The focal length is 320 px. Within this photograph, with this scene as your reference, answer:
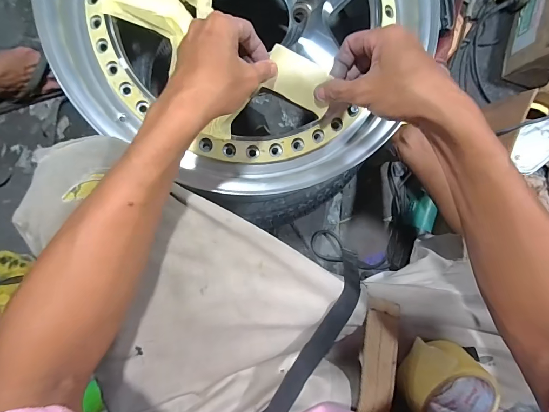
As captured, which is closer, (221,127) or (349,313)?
(349,313)

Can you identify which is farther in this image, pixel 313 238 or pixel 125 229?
pixel 313 238

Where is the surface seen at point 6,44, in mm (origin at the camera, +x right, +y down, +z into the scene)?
(-601, -362, 709)

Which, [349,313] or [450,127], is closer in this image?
[450,127]

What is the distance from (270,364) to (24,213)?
0.289m

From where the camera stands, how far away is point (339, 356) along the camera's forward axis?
37.4 cm

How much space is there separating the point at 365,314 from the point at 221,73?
286 mm

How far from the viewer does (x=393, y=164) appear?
77.6cm

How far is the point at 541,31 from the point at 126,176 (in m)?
0.950

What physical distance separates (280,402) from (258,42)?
1.190ft

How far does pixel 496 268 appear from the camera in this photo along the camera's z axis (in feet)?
0.908

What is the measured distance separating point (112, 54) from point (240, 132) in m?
0.345

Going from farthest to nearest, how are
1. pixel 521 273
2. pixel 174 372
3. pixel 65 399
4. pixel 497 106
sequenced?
pixel 497 106
pixel 174 372
pixel 521 273
pixel 65 399

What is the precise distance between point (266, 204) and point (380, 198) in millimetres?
333

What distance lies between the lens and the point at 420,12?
0.416 m

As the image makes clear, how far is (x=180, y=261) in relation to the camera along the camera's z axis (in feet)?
1.000

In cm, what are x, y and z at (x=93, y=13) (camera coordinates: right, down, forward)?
(-21.4, -22.6, 37.4)

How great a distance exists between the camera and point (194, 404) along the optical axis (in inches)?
12.94

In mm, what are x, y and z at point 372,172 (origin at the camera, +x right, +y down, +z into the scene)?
(232, -81, 766)

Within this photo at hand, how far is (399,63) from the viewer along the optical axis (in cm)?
27.3

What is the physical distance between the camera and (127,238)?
23.9cm

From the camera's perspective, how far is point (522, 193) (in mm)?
256

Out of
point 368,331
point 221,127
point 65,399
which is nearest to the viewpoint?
point 65,399
